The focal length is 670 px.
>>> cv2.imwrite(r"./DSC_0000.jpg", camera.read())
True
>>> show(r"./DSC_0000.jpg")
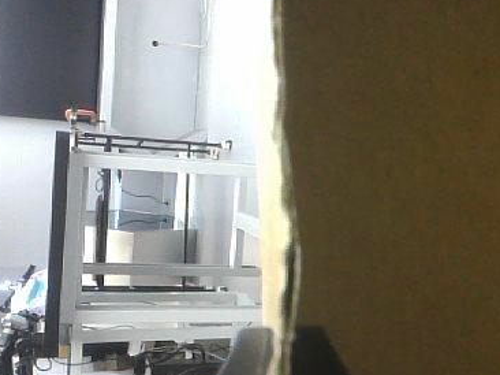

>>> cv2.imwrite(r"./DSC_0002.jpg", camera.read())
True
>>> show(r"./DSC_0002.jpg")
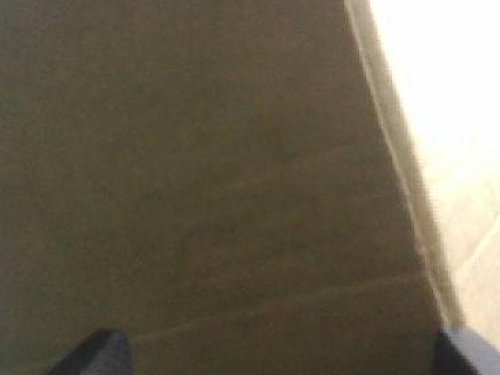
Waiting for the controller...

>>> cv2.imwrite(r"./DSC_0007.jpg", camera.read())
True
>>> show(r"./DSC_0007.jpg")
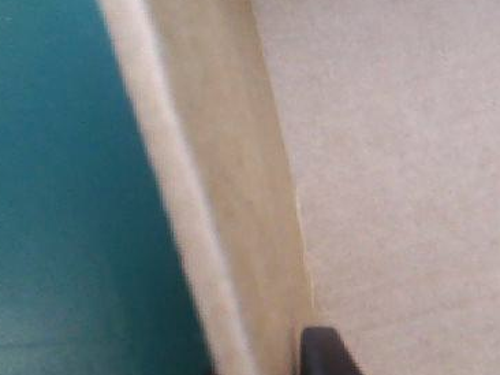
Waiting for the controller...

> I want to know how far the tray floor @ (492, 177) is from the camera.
That's 0.6 ft.
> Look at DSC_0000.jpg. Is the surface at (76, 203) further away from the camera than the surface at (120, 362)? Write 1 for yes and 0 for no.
0
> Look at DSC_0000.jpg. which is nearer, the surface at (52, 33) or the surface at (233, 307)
the surface at (233, 307)
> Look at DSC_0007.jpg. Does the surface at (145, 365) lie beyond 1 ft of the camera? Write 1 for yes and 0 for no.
0
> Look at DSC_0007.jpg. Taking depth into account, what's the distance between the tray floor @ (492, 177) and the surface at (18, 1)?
The distance is about 0.4 ft.
